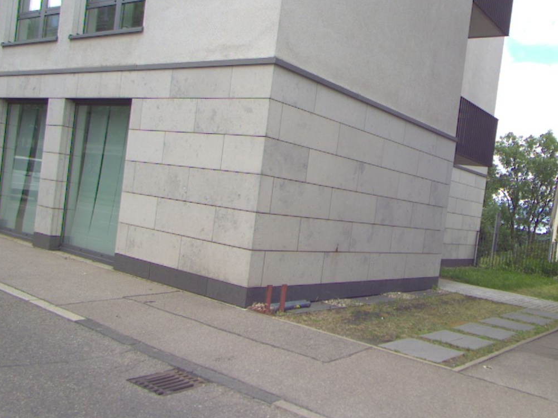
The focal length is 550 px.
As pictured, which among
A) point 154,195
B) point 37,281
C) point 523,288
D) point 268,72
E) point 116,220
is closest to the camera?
point 268,72

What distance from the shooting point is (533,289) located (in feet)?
44.8

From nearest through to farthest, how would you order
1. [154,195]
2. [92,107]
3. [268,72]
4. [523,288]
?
1. [268,72]
2. [154,195]
3. [92,107]
4. [523,288]

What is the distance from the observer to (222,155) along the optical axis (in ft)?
26.9

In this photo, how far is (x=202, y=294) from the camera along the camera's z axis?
812cm

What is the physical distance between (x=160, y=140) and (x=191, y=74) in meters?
1.14

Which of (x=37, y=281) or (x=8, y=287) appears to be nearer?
(x=8, y=287)

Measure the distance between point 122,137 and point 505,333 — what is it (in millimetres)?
7427

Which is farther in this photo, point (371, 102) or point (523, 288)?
point (523, 288)

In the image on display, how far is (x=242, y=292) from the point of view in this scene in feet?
25.3

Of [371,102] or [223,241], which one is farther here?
[371,102]

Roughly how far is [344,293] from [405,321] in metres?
1.70

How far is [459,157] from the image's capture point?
13.2 metres

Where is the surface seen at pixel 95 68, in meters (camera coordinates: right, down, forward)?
(-3.16, -2.38, 10.47)

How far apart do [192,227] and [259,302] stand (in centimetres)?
160

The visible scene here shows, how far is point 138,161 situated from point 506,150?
196 ft

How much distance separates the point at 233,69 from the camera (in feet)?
26.7

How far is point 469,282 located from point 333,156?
675 cm

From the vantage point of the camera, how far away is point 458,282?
13256 millimetres

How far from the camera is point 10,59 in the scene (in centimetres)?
1272

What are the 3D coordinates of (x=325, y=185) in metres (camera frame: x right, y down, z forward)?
(0.74, -0.35, 8.65)

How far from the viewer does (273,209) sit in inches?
309

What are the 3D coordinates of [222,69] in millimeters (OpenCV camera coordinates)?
(-787, -1936, 8267)
